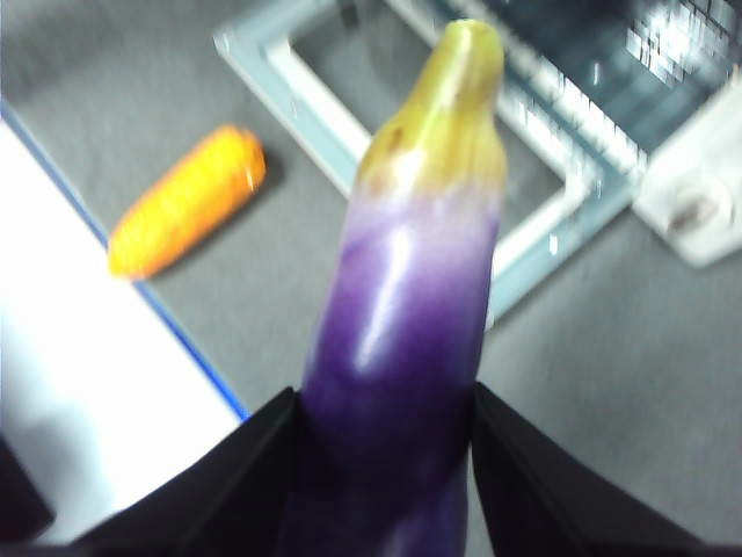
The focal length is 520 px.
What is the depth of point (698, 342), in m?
0.386
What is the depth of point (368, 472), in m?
0.098
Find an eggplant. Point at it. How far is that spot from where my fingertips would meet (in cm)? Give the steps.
Where the fingertips would meet: at (384, 402), depth ≈ 12.3 cm
Eggplant: at (379, 482), depth ≈ 9.8 cm
Forward = object depth - fingertip depth = 9.8 - 12.3 = -2.5 cm
Right of the fingertips ≈ -0.1 cm
Down from the fingertips ≈ 0.9 cm
Distance = √(forward² + right² + down²) = √((-2.5)² + (-0.1)² + 0.9²) = 2.7 cm
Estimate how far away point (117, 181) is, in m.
0.409
